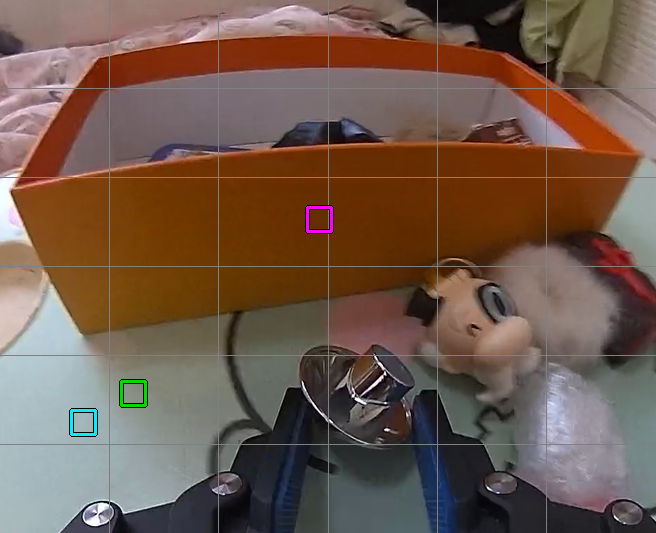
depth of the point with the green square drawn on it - 5.1 inches.
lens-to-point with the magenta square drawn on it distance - 5.2 inches.
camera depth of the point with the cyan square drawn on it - 4.7 inches.
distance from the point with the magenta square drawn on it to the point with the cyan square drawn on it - 4.1 inches.
